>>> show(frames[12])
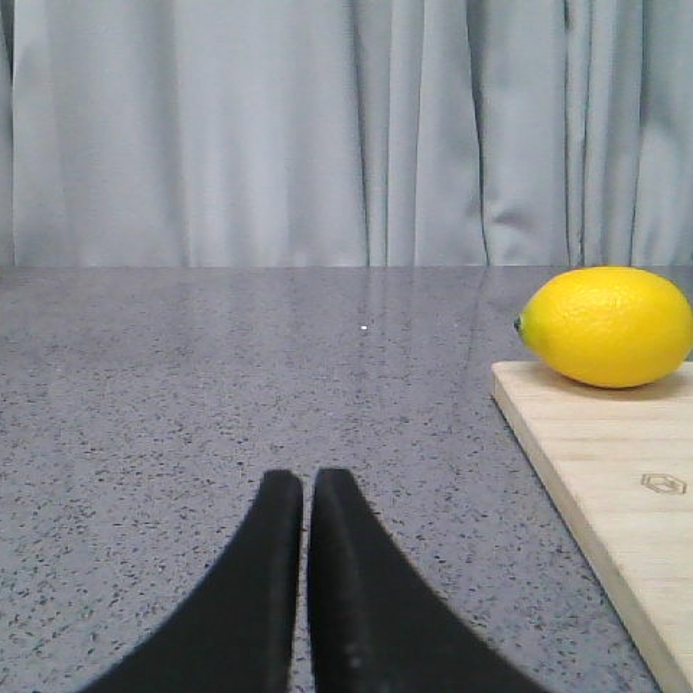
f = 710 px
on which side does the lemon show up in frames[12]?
right
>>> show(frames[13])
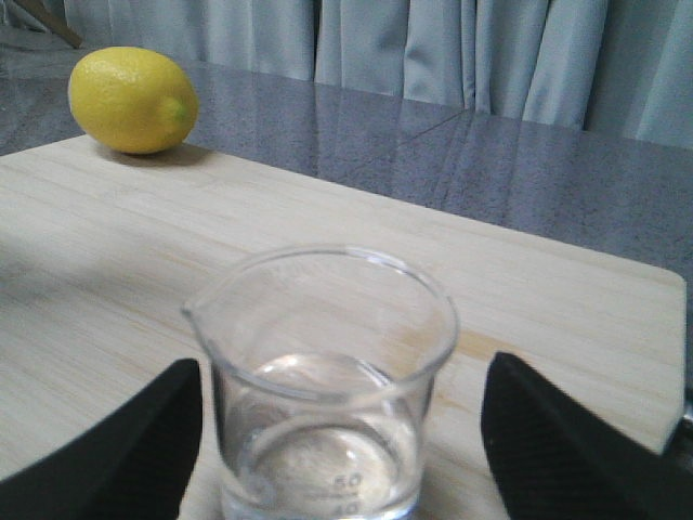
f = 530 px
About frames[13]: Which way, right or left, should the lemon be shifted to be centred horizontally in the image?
right
